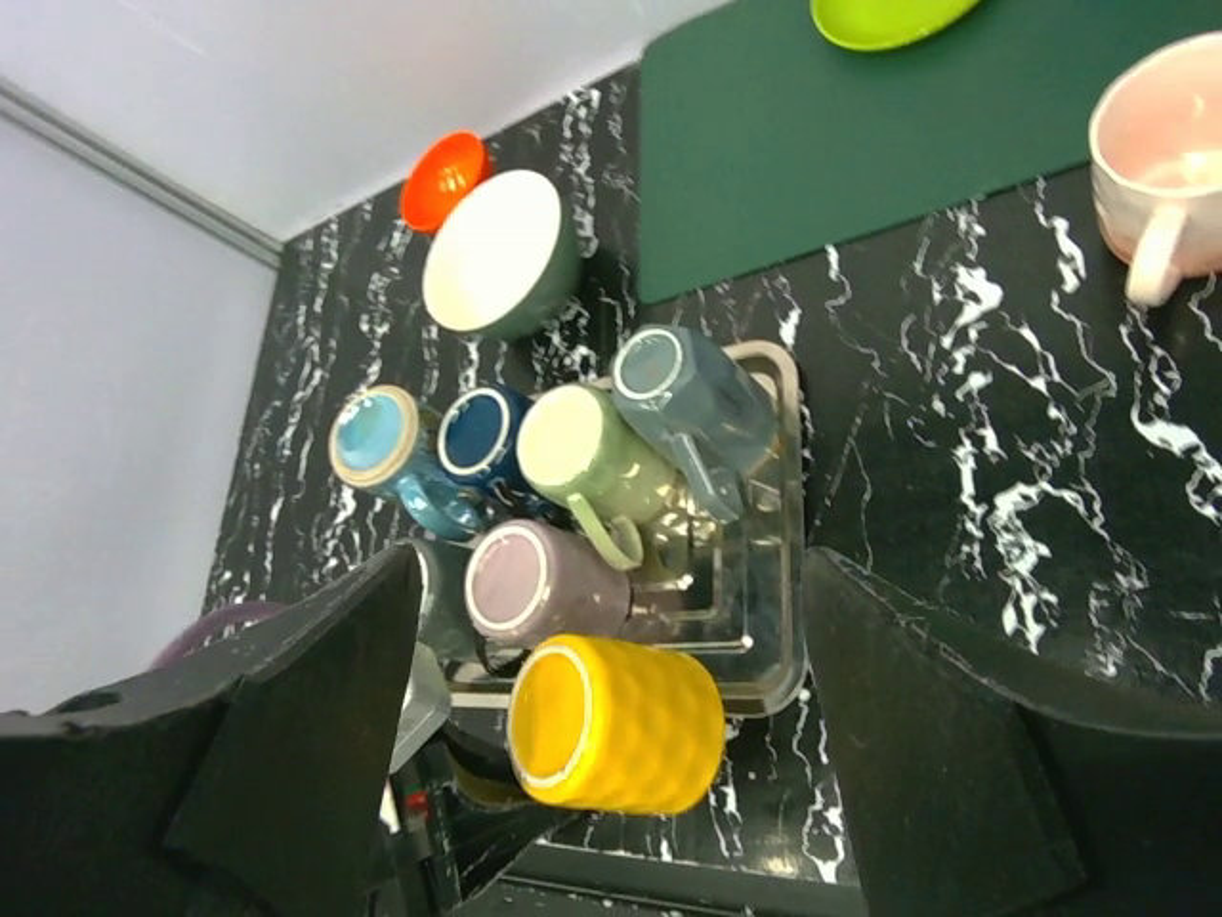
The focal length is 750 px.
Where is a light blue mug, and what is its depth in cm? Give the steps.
Location: (384, 434)
Opposite edges: (339, 416), (484, 498)
Size in pixels = √((484 - 339)² + (498 - 416)²) = 167 px
True size ≈ 13.4 cm
Distance = focal length × true size / size in pixels = 750 × 13.4 / 167 = 60.2 cm
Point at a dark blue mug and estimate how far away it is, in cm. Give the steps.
Location: (478, 434)
Opposite edges: (474, 388), (503, 503)
Size in pixels = √((503 - 474)² + (503 - 388)²) = 119 px
True size ≈ 9.3 cm
Distance = focal length × true size / size in pixels = 750 × 9.3 / 119 = 58.6 cm
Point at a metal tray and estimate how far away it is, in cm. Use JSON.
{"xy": [715, 593], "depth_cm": 50.7}
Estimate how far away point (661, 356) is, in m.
0.452
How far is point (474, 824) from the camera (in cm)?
34.9
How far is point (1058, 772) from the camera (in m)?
0.061
